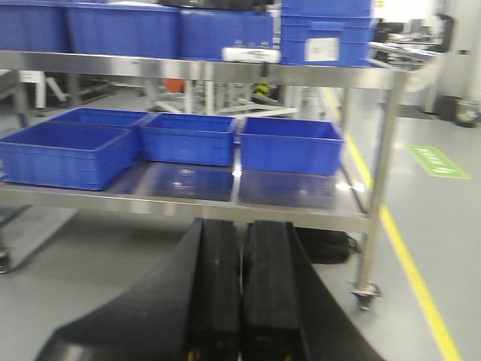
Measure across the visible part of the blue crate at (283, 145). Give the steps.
True size ≈ 42.5 cm
Endpoints: (241, 142), (340, 149)
Size in the image = √((340 - 241)² + (149 - 142)²) = 99 px
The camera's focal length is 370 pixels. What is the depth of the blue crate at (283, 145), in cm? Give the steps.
Depth = focal length × true size / size in the image = 370 × 42.5 / 99 = 158.8 cm
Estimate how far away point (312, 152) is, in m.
1.59
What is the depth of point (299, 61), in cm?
127.8
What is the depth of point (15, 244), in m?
1.70
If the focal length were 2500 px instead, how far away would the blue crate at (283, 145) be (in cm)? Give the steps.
Depth = focal length × true size / size in the image = 2500 × 42.5 / 99 = 1073.2 cm
